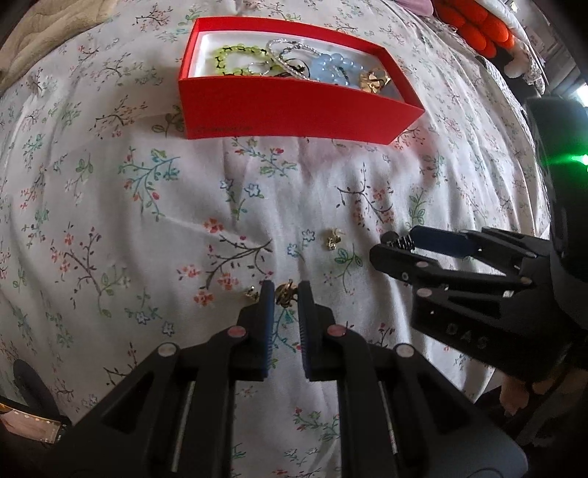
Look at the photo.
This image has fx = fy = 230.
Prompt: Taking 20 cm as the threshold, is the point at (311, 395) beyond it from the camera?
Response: No.

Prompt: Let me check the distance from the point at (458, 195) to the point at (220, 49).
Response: About 26.2 cm.

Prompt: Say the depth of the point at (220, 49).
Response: About 12.6 cm.

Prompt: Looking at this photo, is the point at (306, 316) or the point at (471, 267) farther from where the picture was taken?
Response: The point at (471, 267).

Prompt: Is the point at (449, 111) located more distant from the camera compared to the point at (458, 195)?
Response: Yes.

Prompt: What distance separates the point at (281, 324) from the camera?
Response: About 13.0 cm.

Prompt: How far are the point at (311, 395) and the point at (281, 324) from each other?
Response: About 5.5 cm.

